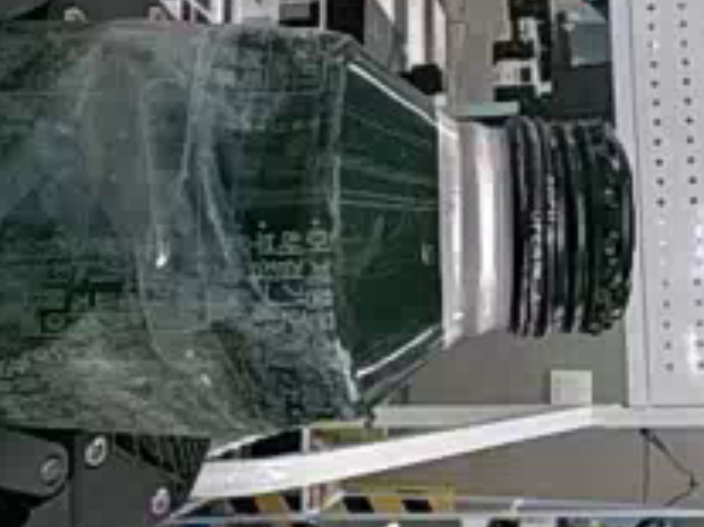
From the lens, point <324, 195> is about 91mm away.
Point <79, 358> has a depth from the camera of 100mm.
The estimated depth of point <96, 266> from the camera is 96mm.
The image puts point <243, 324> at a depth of 95mm.
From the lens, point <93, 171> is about 98mm away.
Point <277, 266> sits 92mm from the camera.
